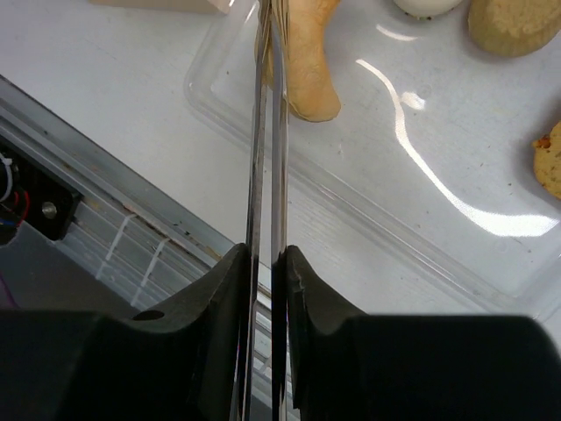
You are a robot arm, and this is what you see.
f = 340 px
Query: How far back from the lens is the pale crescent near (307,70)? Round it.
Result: 21 centimeters.
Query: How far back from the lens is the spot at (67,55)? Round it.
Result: 36 centimeters.
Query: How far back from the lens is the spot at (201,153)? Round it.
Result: 35 centimeters.
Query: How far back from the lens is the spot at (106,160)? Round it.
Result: 38 centimeters.
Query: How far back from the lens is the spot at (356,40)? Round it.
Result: 30 centimeters.
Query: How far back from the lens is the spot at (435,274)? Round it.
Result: 32 centimeters.
